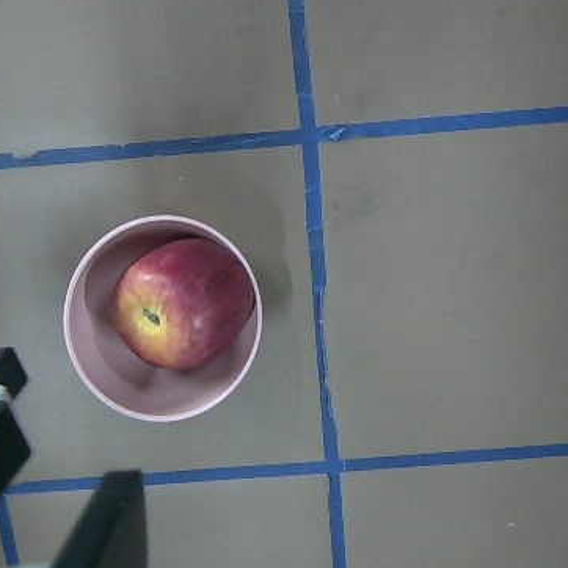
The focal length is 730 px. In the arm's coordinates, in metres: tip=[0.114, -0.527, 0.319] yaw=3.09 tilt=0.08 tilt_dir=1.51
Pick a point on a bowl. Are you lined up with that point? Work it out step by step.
Bowl: at (142, 391)
Going straight down, the gripper lands at: (329, 218)
Offset right in the image: about -0.125 m
Offset up in the image: about -0.106 m
Image right, in the arm's axes = (cos(yaw), sin(yaw)) = (cos(3.09), sin(3.09)) = (-0.999, 0.052)
Image up, in the arm's axes = (-sin(yaw), cos(yaw)) = (-0.052, -0.999)
Move = offset right * image right + offset up * image up = -0.125 * (-0.999, 0.052) + (-0.106) * (-0.052, -0.999) = (0.130, 0.099) m
New position = tip + move = (0.114, -0.527) + (0.130, 0.099) = (0.244, -0.428) m
Distance to move = sqrt(0.130^2 + 0.099^2) = 0.163 m
Lined up (within 0.02 m)? 0.163 >= 0.02, so no
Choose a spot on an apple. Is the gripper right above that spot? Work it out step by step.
Apple: at (184, 298)
Going straight down, the gripper lands at: (329, 218)
Offset right in the image: about -0.087 m
Offset up in the image: about -0.036 m
Image right, in the arm's axes = (cos(yaw), sin(yaw)) = (cos(3.09), sin(3.09)) = (-0.999, 0.052)
Image up, in the arm's axes = (-sin(yaw), cos(yaw)) = (-0.052, -0.999)
Move = offset right * image right + offset up * image up = -0.087 * (-0.999, 0.052) + (-0.036) * (-0.052, -0.999) = (0.089, 0.031) m
New position = tip + move = (0.114, -0.527) + (0.089, 0.031) = (0.203, -0.496) m
Distance to move = sqrt(0.089^2 + 0.031^2) = 0.094 m
Lined up (within 0.02 m)? 0.094 >= 0.02, so no
